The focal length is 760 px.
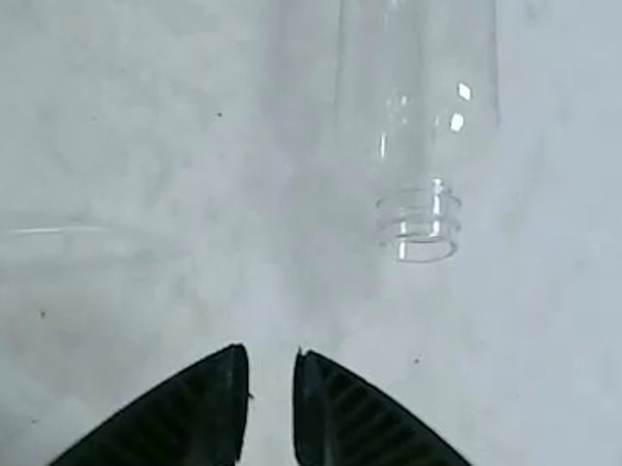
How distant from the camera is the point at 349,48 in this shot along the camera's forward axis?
0.234 meters

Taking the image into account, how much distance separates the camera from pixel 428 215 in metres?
0.223

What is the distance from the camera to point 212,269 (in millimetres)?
194

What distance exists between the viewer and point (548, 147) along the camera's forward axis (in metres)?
0.249

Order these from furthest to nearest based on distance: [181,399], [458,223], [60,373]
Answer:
[458,223] > [60,373] > [181,399]

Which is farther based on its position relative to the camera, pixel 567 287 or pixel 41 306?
pixel 567 287

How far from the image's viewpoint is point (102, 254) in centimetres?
18.5

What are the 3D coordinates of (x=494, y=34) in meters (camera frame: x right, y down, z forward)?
(0.061, -0.066, 0.258)

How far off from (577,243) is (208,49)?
126mm

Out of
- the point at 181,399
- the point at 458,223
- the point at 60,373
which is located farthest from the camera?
the point at 458,223

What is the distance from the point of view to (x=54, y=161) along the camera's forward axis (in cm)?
18.9

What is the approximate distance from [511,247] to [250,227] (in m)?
0.081

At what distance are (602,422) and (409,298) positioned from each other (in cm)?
6.7

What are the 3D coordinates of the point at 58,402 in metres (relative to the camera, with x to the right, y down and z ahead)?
(-0.055, 0.037, 0.162)

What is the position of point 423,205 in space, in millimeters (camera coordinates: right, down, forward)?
(33, -8, 224)

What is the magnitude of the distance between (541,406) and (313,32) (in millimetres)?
127

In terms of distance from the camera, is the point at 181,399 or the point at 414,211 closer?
the point at 181,399

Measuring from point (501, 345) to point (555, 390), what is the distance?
20 mm

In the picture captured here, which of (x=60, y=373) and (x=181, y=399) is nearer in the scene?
(x=181, y=399)

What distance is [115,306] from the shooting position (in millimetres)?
181

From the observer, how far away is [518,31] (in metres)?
0.263

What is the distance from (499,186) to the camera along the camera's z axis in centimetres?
23.6

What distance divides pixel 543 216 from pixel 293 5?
0.100m
